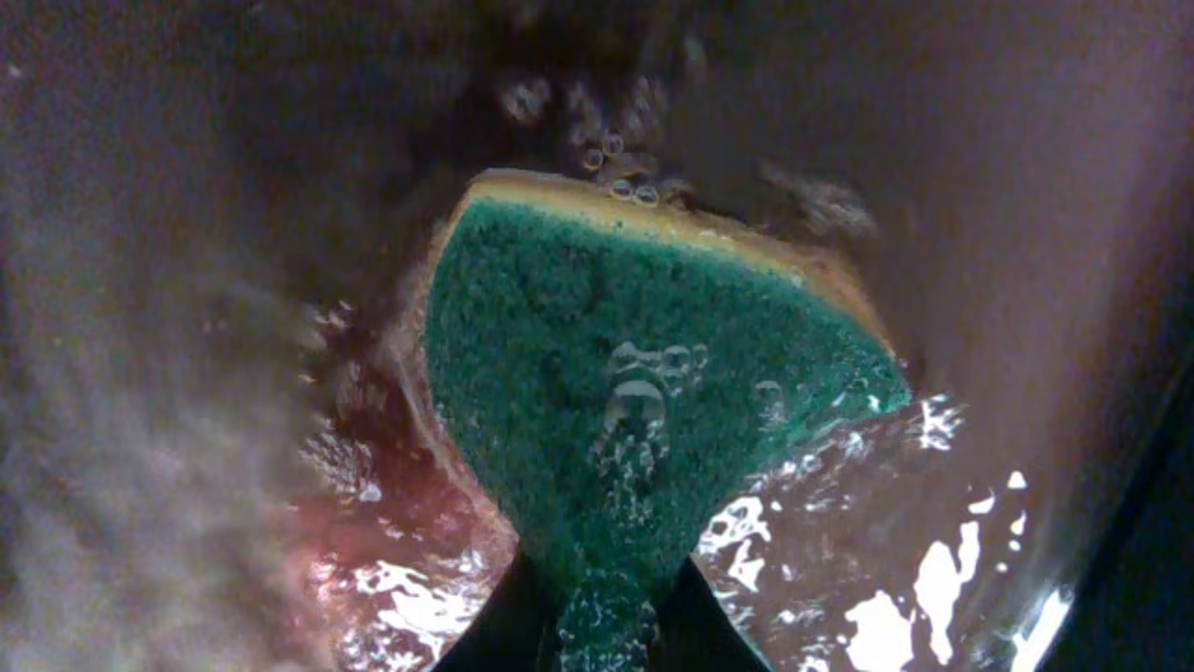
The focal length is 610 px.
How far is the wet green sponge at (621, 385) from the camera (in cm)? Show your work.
Actual size ≈ 4.9 cm
Opposite edges: (453, 216), (728, 493)
Size in the image = √((728 - 453)² + (493 - 216)²) = 390 px
Distance from the camera = focal length · actual size / size in the image = 610 · 4.9 / 390 = 7.7 cm
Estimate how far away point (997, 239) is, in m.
0.09
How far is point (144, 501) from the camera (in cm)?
8.7
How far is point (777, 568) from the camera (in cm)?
9.8
